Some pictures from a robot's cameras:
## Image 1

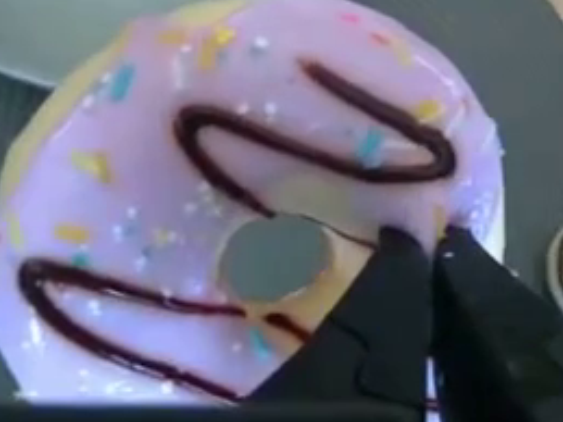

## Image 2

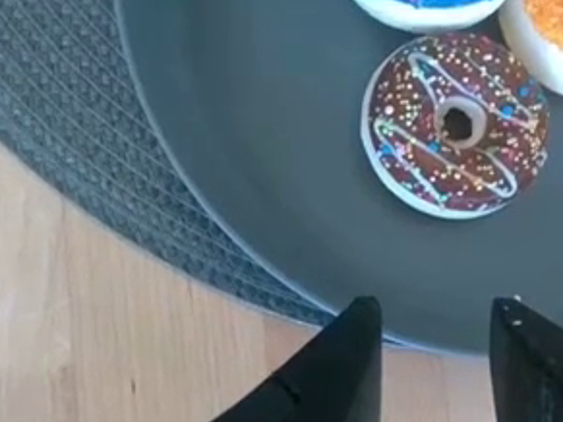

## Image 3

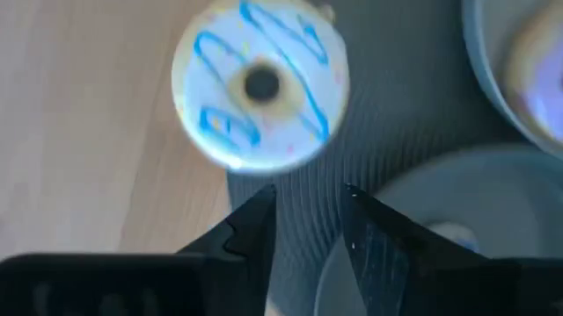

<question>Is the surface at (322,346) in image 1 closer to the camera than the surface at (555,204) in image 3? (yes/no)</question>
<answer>yes</answer>
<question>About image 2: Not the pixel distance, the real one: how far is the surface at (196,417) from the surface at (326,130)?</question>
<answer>81 millimeters</answer>
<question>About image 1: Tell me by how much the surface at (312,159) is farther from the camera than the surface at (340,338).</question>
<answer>28 millimeters</answer>
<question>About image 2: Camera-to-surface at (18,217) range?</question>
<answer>166 millimeters</answer>
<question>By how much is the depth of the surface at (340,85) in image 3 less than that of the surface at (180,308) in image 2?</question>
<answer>38 millimeters</answer>
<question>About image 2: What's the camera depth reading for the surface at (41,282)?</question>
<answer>164 millimeters</answer>
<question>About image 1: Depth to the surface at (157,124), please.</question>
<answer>97 millimeters</answer>
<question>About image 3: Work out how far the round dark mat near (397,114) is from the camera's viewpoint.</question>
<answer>160 millimeters</answer>
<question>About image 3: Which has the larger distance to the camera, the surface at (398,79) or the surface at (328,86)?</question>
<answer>the surface at (398,79)</answer>
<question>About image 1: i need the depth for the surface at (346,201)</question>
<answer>101 millimeters</answer>
